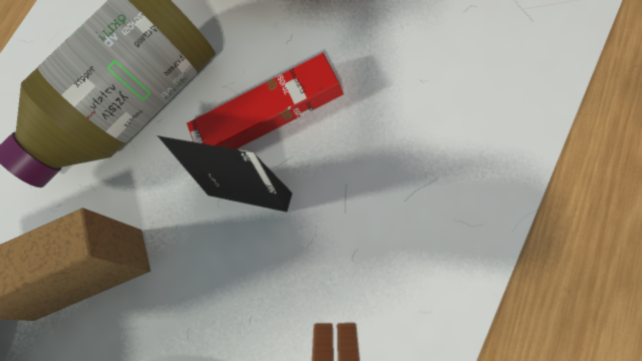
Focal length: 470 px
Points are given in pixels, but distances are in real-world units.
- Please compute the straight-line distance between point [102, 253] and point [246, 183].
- Approx. 3 inches.
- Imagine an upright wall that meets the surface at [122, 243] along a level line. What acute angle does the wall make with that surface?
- Approx. 0 degrees.
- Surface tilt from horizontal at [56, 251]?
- Approx. 0 degrees.
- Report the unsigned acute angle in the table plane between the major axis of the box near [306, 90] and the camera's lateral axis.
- Approx. 24 degrees.
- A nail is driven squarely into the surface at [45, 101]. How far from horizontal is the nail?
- Approx. 71 degrees.
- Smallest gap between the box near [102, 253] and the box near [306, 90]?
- Approx. 2 inches.
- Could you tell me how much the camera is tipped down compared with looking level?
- Approx. 68 degrees.
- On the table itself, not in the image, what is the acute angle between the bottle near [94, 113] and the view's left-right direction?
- Approx. 45 degrees.
